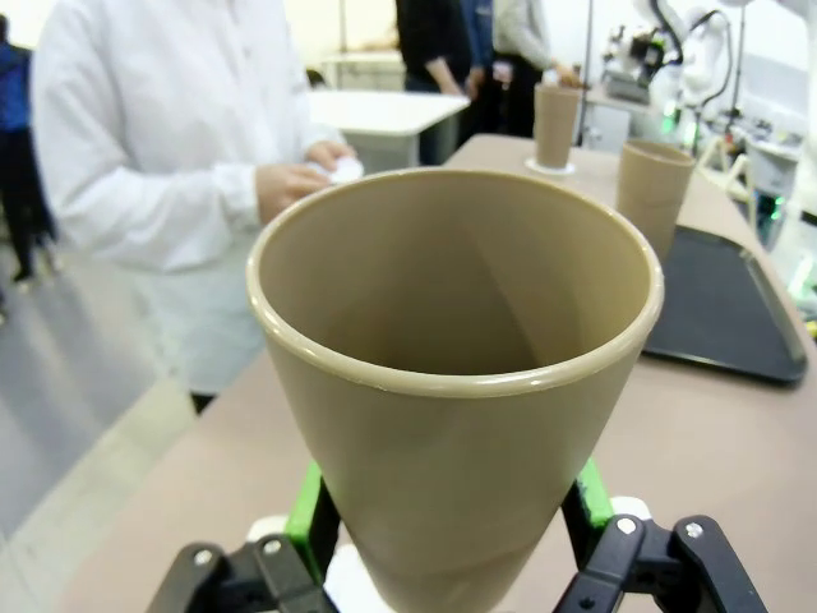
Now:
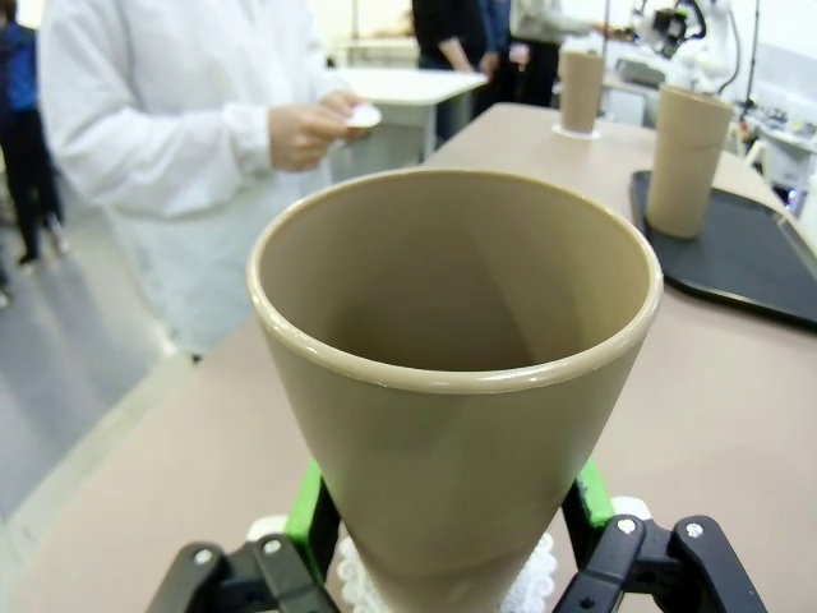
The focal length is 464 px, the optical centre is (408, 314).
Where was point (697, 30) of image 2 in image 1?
[675, 55]
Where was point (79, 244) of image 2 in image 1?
[73, 262]
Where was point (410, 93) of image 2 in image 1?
[393, 124]
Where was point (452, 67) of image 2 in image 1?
[438, 86]
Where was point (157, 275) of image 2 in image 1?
[156, 320]
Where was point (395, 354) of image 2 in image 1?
hidden
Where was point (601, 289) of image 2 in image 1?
on the gripper
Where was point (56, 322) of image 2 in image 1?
[52, 341]
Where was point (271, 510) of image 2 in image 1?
hidden
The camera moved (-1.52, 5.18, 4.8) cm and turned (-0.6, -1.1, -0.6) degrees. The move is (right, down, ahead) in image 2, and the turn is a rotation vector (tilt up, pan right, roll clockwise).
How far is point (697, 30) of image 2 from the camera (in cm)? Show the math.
In image 1: (675, 55)
Lens distortion: too large to triangulate
Estimated depth ≈ 72.7 cm
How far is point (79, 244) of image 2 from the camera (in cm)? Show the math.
In image 1: (73, 262)
Lens distortion: too large to triangulate
Estimated depth ≈ 226.5 cm
